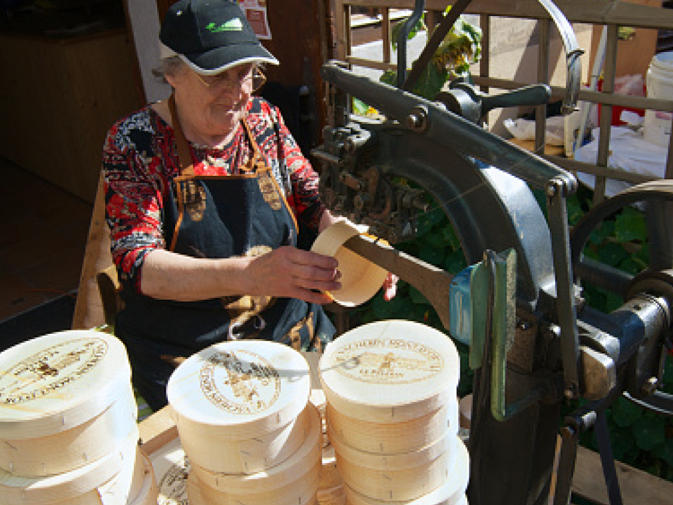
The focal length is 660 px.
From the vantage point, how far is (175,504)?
136 centimetres

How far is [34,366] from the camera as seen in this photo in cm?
120

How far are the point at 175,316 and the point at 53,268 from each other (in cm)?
344

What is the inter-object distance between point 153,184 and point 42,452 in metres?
1.16

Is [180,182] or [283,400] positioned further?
[180,182]

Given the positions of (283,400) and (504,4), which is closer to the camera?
(283,400)

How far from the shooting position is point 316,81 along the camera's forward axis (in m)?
3.64

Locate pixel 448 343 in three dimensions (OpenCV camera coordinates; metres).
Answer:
(0.21, 0.17, 1.21)

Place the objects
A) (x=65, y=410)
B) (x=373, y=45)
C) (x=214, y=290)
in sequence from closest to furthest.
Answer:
(x=65, y=410) < (x=214, y=290) < (x=373, y=45)

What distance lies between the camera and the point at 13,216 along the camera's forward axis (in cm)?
610

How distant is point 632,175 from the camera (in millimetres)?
2620

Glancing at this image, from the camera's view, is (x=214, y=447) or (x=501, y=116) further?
(x=501, y=116)

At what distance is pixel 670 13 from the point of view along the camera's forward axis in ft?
7.53

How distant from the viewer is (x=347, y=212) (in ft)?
5.22

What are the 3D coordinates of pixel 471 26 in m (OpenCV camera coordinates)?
(0.65, -1.09, 3.16)

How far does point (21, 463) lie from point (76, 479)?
90 millimetres

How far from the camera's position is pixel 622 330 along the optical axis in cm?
129

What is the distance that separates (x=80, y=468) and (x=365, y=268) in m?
0.99

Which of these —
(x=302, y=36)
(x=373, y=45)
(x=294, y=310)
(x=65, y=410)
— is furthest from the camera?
(x=373, y=45)

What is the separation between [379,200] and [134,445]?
71 centimetres

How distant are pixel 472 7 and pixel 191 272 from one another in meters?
1.89

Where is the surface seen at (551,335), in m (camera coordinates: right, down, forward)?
(0.41, 0.16, 1.22)

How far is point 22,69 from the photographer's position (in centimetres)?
619
